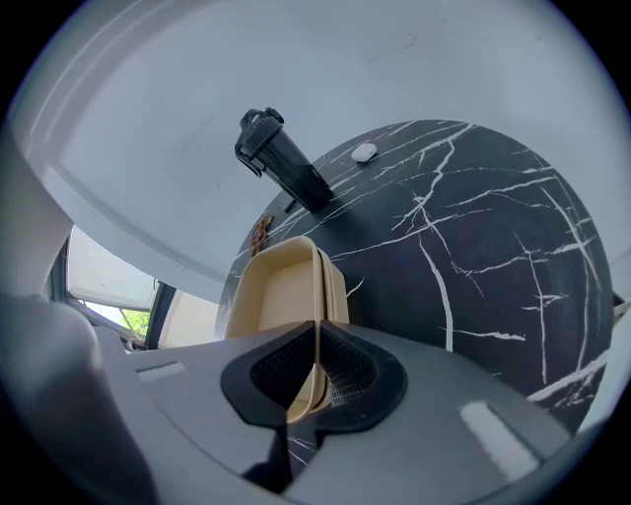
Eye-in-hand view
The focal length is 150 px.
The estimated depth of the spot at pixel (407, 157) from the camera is 22 cm.
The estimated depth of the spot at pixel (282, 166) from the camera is 23 cm.
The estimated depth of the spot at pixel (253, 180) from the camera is 50 cm.
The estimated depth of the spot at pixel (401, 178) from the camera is 21 cm.
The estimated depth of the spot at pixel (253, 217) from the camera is 55 cm.
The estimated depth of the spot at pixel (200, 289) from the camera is 50 cm.
